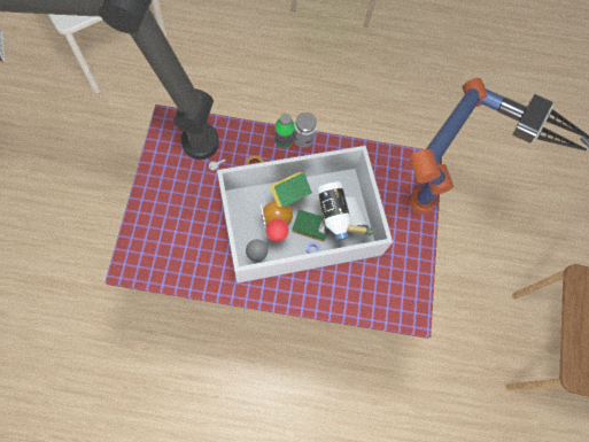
Along the viewing direction, how far away is the sponge located at (291, 190)? Tell me briefly. -> 1.34 m or so.
What's the depth to the jar located at (304, 130)? Tell me briefly. -> Maybe 1.42 m.
What's the 3D distance the ball located at (256, 250) to the sponge located at (291, 190)? Tell me briefly. -> Somewhere around 0.17 m.
What distance is the bottle located at (334, 209) from the camera at? Tell me briefly. -> The bottle located at (334, 209) sits about 1.32 m away.
Tell me the distance between the jar located at (304, 130) and the point at (188, 371). Tell me briefly. -> The distance is about 1.21 m.
Tell me the distance from the viewpoint to the point at (203, 288). Tell me briefly. -> Looks like 1.37 m.
